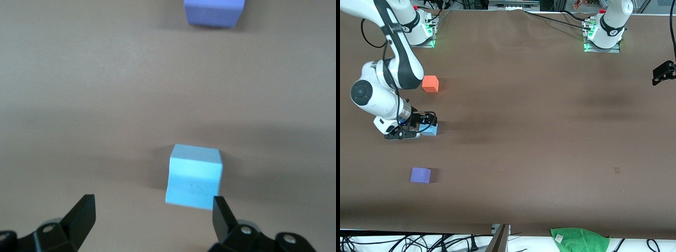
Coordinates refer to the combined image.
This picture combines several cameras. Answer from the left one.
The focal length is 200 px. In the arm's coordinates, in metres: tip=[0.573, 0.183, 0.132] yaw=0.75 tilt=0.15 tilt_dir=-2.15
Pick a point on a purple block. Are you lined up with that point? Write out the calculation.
Purple block: at (214, 11)
Spot straight below the gripper: (168, 169)
Error right in the picture: about 0.049 m
Error up in the picture: about 0.170 m
Picture right, in the arm's axes = (cos(yaw), sin(yaw)) = (cos(0.75), sin(0.75)) = (0.732, 0.682)
Picture up, in the arm's axes = (-sin(yaw), cos(yaw)) = (-0.682, 0.732)
Move = error right * picture right + error up * picture up = 0.049 * (0.732, 0.682) + 0.170 * (-0.682, 0.732) = (-0.080, 0.158) m
New position = tip + move = (0.573, 0.183) + (-0.080, 0.158) = (0.493, 0.341) m
Distance to move = sqrt((-0.080)^2 + 0.158^2) = 0.177 m
Lined up (within 0.02 m)? 0.177 >= 0.02, so no
